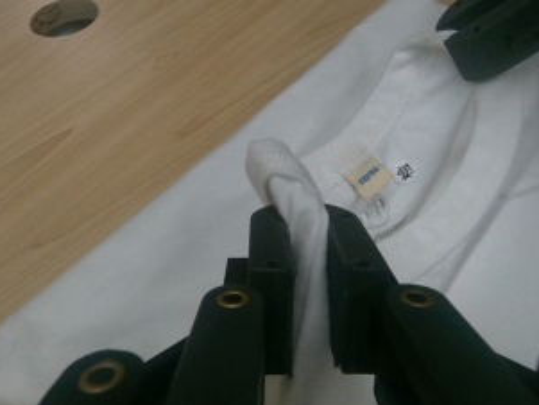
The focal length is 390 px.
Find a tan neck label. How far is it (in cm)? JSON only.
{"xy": [369, 178], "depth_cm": 16.1}
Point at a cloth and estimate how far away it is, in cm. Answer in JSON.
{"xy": [482, 138], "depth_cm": 16.5}
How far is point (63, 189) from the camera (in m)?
0.197
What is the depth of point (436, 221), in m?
0.156
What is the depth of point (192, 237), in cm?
17.6
